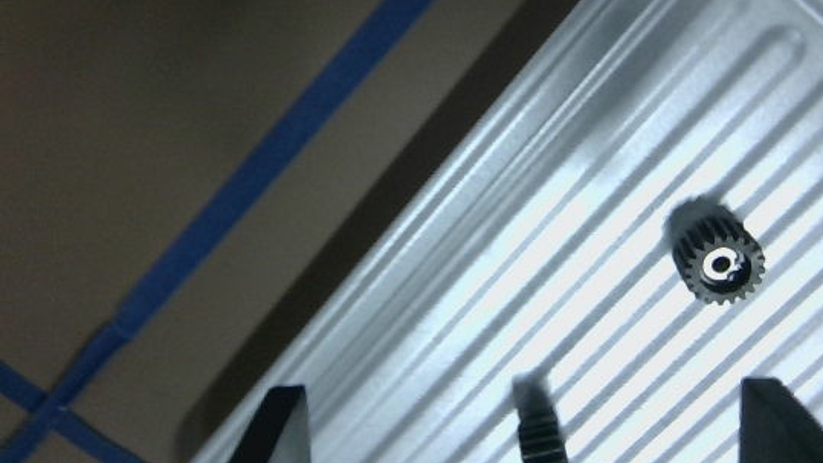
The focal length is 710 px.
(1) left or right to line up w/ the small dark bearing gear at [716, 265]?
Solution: right
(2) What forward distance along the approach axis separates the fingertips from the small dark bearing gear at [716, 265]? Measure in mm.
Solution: ~39 mm
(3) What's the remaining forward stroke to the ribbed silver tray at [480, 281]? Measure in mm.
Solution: ~46 mm
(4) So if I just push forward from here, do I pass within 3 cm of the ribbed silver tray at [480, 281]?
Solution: yes
